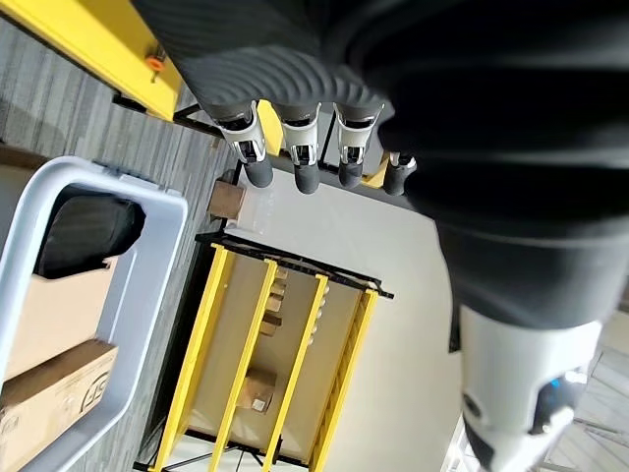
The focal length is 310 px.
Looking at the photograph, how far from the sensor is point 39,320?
426 millimetres

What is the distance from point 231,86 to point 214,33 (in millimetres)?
19

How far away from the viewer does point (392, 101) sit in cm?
6.3

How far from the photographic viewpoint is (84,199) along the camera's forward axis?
433 millimetres

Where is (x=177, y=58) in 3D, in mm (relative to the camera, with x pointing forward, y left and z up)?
(81, 38, 51)

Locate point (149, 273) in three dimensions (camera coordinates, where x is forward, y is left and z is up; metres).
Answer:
(0.613, 0.339, -0.038)

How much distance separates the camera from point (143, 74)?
69.0cm

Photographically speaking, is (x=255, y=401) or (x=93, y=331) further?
(x=255, y=401)

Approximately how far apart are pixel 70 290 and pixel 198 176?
108.8 cm

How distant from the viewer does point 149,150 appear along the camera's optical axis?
1109mm

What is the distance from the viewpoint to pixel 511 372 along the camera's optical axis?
6.0 cm

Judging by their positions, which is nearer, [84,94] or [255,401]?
[84,94]

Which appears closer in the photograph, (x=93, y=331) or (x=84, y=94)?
(x=93, y=331)

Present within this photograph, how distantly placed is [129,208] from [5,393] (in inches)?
11.97

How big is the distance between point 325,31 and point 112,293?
67.9 cm

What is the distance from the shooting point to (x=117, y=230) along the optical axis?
52.1cm

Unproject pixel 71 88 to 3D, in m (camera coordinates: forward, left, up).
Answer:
(0.780, 0.632, 0.420)

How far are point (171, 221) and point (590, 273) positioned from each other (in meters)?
0.657

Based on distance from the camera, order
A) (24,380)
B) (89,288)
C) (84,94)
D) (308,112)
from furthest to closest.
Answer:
(84,94) > (89,288) > (24,380) > (308,112)

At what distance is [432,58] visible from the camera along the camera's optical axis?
0.050m

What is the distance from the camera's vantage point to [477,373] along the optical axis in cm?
6.6

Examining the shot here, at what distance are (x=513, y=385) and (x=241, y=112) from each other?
0.120 metres

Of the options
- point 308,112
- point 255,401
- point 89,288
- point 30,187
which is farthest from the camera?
point 255,401
